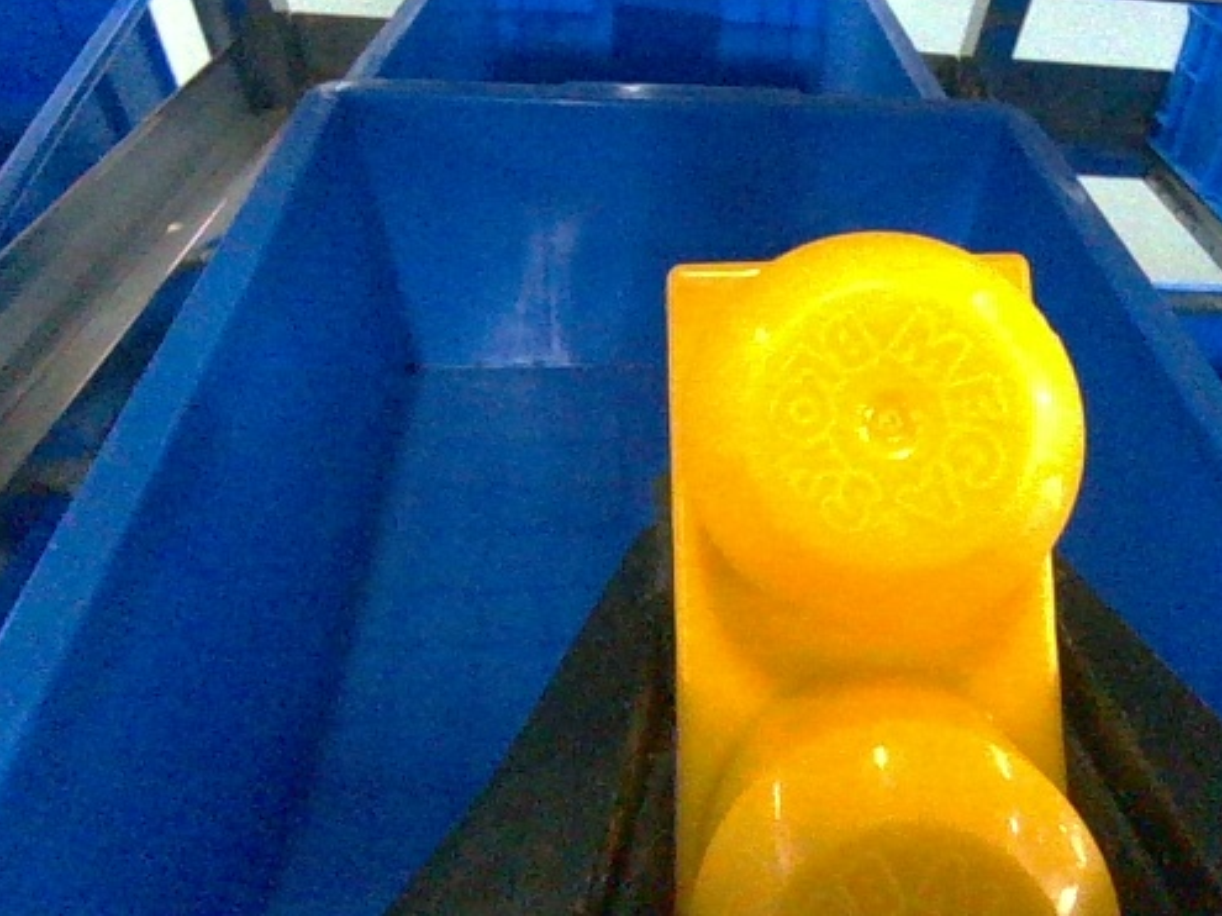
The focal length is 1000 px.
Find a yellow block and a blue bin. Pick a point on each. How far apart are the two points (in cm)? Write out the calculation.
Yellow block: pixel (877, 408), depth ~ 6.6 cm
Blue bin: pixel (366, 495), depth ~ 47.5 cm
Gap across the image ~ 20.3 cm
Depth gap = 47.5 - 6.6 = 40.9 cm
Total distance = sqrt(gap across the image**2 + depth gap**2) = sqrt(20.3**2 + 40.9**2) = 45.7 cm
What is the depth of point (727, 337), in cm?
7.0
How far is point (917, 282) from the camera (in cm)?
6.9
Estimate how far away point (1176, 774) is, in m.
0.064
